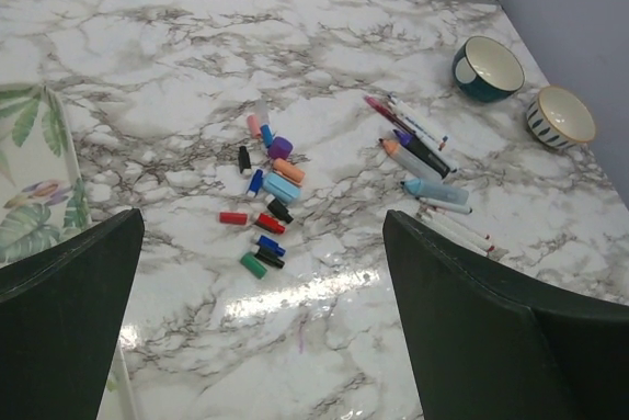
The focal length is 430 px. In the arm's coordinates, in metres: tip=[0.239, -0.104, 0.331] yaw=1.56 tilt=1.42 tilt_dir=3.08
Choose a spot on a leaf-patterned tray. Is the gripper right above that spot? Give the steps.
Leaf-patterned tray: at (32, 182)
Where the gripper would land: (175, 346)
Error right in the picture ≈ -0.164 m
Error up in the picture ≈ 0.150 m
Picture right, in the arm's axes = (cos(yaw), sin(yaw)) = (cos(1.56), sin(1.56)) = (0.011, 1.000)
Picture up, in the arm's axes = (-sin(yaw), cos(yaw)) = (-1.000, 0.011)
Move = error right × picture right + error up × picture up = -0.164 × (0.011, 1.000) + 0.150 × (-1.000, 0.011) = (-0.152, -0.162) m
Goal = tip + move = (0.239, -0.104) + (-0.152, -0.162) = (0.087, -0.266) m
Length of the move = √((-0.152)² + (-0.162)²) = 0.222 m
Lined up (within 0.02 m)? 0.222 ≥ 0.02, so no
